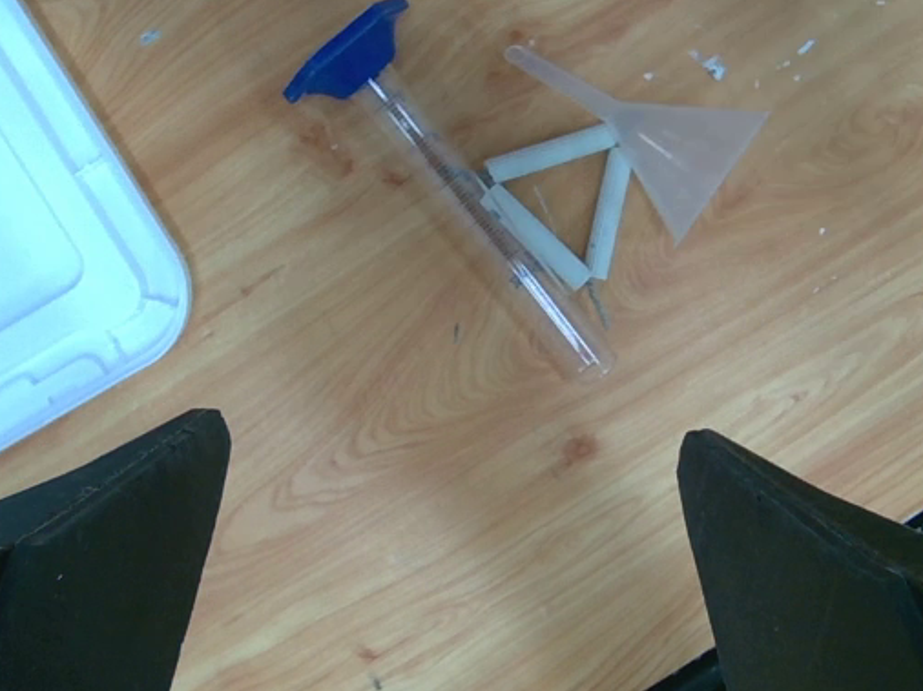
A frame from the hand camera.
Judging by the photo, are the gripper fingertips left of the blue cap at <356, 55> or right of it? right
Which direction, right or left, gets the funnel at <683, 143> over to the blue cap at <356, 55>? left
